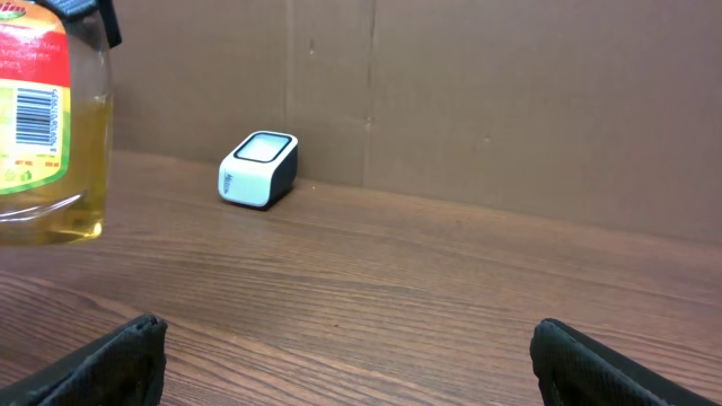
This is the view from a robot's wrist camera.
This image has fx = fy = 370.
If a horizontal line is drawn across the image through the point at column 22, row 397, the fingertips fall above it.
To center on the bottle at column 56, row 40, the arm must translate left.
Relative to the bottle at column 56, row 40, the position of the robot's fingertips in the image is lower.
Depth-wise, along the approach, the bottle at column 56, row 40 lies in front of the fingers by 4.5 in.
